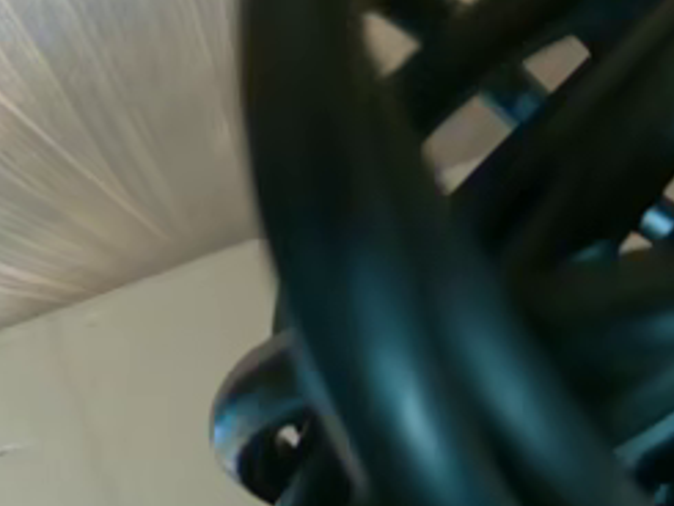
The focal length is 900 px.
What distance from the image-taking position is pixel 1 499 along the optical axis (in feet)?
2.776

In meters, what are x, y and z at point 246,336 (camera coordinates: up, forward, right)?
(-0.081, 0.863, -0.087)

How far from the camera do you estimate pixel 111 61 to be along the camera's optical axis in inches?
15.78

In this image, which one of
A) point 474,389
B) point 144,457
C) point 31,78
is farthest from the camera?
point 144,457

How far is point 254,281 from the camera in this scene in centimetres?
87.0

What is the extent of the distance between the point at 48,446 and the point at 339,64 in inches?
33.62

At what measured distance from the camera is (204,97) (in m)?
0.482

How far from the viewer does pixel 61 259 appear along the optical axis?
701 mm

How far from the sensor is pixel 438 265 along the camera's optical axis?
0.067 m

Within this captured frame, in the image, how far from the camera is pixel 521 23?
0.102 metres

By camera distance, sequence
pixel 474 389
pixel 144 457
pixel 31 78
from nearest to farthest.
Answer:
1. pixel 474 389
2. pixel 31 78
3. pixel 144 457

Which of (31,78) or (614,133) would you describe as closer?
(614,133)

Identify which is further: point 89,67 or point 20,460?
point 20,460

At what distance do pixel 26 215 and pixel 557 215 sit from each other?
53.0 cm

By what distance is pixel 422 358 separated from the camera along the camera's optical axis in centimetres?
6.7

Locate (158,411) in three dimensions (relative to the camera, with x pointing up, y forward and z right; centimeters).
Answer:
(-15.1, 85.4, -17.0)

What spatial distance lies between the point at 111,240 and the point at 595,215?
2.121 ft

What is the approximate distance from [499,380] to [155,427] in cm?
81.9

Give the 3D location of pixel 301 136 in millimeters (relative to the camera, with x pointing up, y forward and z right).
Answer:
(9, 67, -3)

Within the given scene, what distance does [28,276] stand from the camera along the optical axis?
0.715 meters

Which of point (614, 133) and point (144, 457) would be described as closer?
point (614, 133)

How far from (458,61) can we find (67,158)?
0.430 meters
